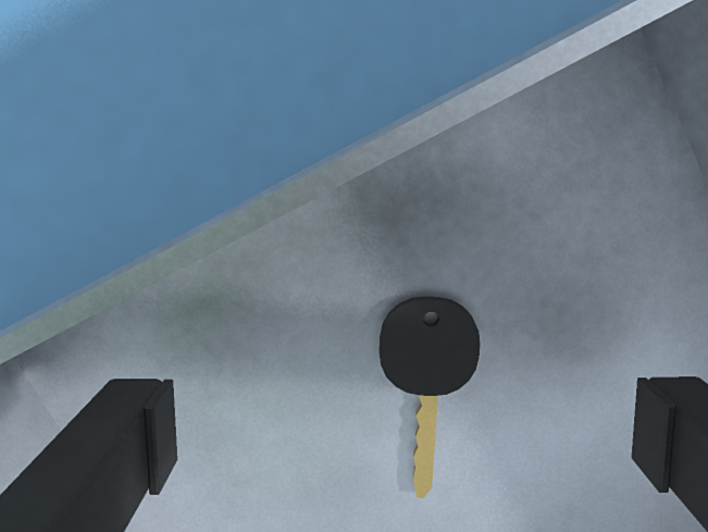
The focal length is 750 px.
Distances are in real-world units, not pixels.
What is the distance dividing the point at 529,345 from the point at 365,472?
0.056 m

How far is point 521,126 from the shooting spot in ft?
0.604

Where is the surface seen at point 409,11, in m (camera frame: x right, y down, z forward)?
(0.013, -0.062, 0.183)

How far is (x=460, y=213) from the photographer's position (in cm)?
18.9

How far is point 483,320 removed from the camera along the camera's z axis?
0.636 feet

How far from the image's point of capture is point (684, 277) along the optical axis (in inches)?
7.48

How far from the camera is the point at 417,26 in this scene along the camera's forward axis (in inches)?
7.21

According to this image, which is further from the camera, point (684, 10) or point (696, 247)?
point (696, 247)

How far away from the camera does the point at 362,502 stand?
0.205 m

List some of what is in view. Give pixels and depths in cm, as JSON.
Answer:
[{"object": "key", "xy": [429, 365], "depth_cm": 19.3}, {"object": "bin", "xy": [480, 215], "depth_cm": 18.9}]

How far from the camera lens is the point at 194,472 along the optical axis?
205 millimetres

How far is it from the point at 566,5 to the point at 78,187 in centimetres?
12.9

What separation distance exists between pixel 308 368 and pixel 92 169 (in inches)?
2.96

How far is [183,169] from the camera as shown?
7.56 inches

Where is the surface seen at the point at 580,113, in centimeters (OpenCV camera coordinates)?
(5.5, -3.7, 18.3)

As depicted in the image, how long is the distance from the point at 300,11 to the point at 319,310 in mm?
74
